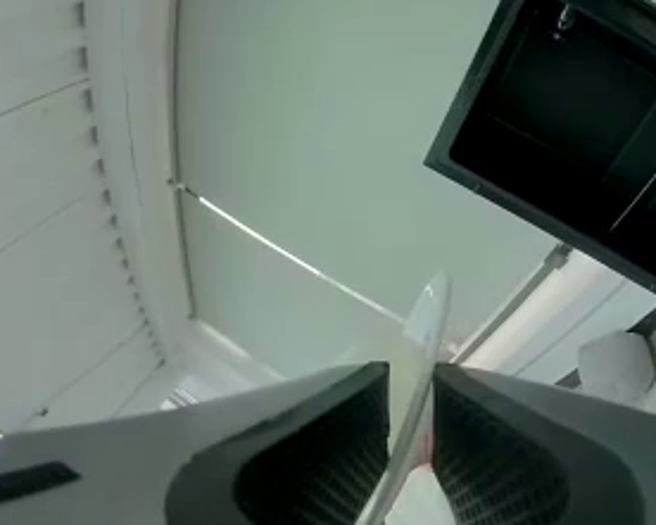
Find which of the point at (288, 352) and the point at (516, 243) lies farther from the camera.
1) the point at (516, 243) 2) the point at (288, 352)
2
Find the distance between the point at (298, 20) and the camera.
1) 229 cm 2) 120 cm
2
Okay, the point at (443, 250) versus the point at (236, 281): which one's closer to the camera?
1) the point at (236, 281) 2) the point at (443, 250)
2
